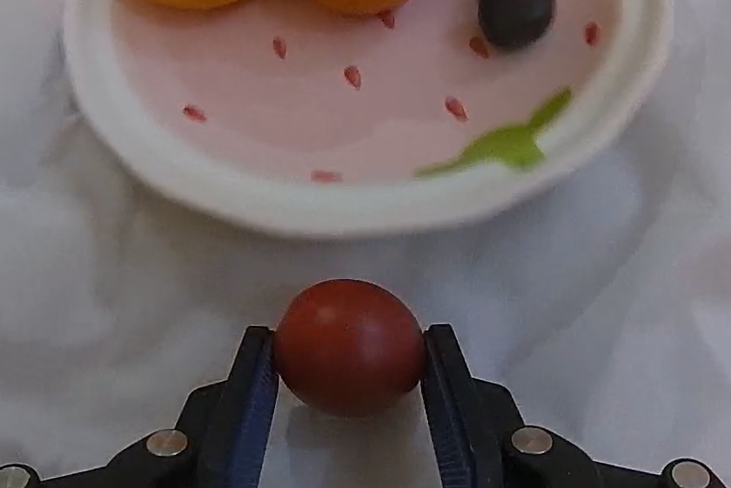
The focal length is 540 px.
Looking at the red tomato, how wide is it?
3.3 cm.

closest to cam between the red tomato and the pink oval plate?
The red tomato.

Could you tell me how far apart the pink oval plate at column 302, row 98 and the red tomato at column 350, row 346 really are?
8.5 cm.

